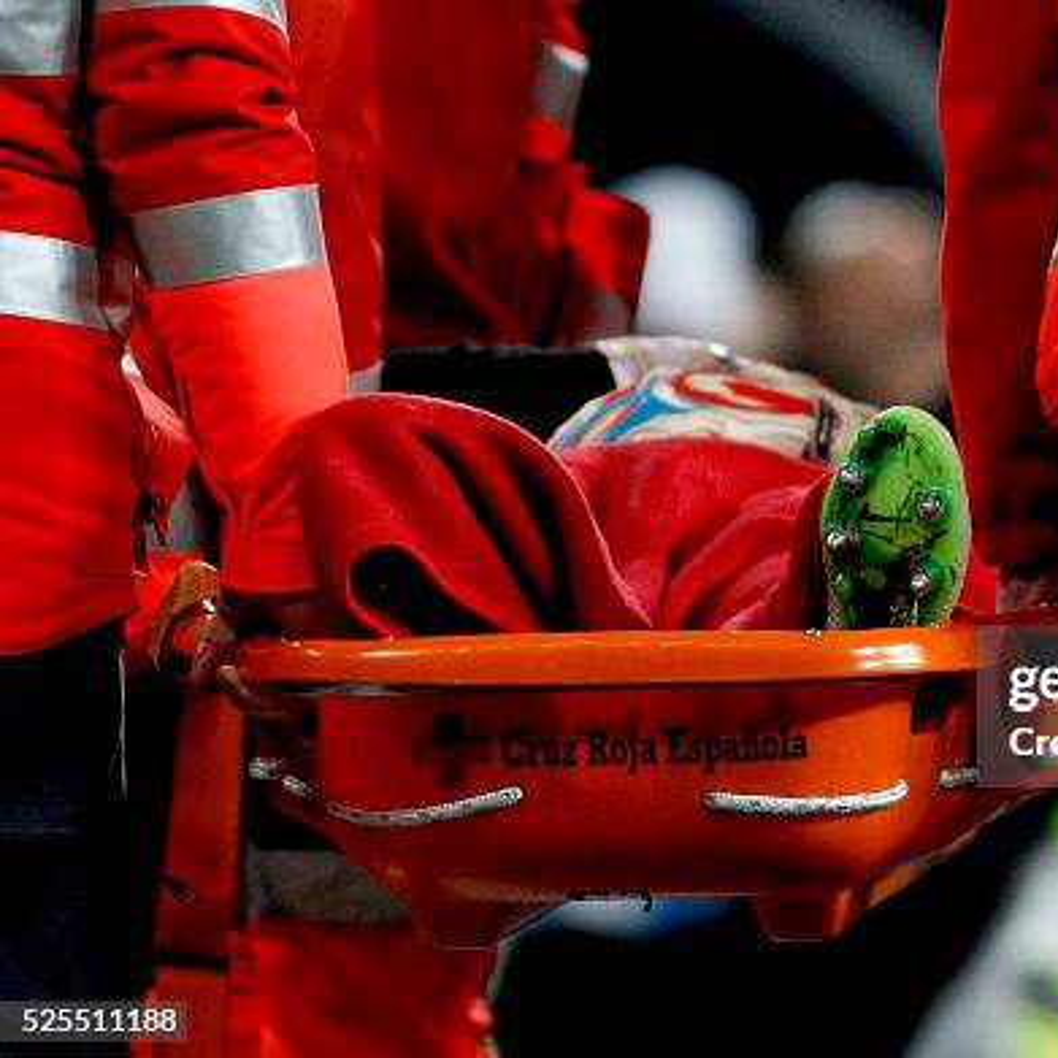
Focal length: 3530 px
the green football boot span across - 0.4 ft
